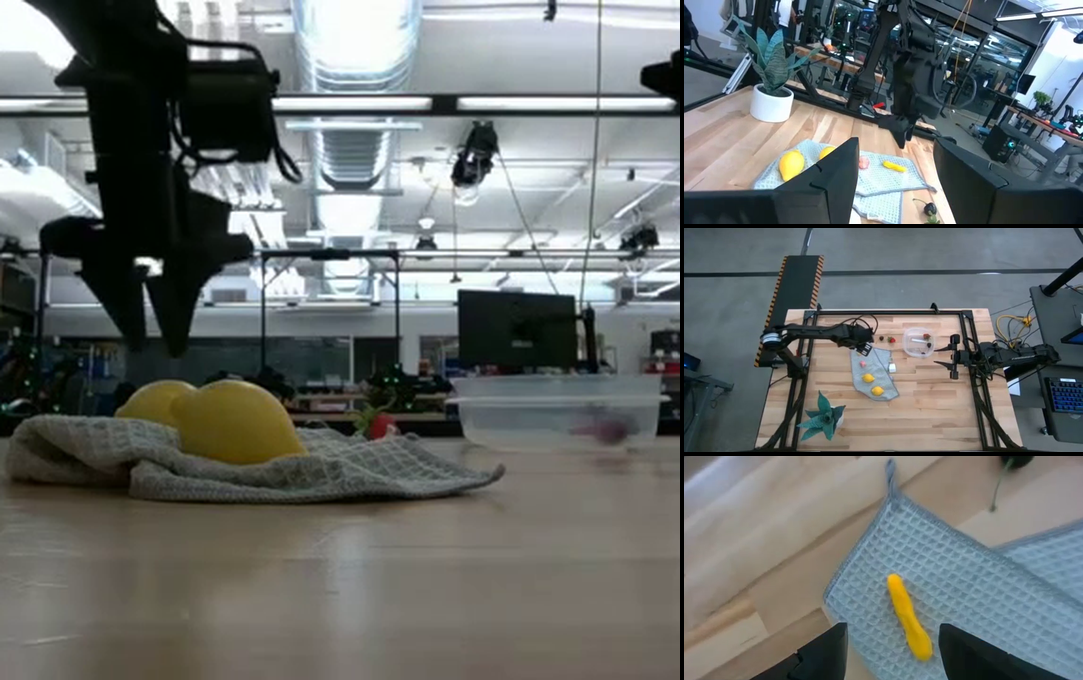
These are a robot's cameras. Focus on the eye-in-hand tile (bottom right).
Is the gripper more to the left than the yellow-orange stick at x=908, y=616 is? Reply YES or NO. YES
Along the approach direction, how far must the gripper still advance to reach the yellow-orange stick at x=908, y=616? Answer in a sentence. In the gripper's forward direction, the gap from the tips to the yellow-orange stick at x=908, y=616 measures 9.9 centimeters.
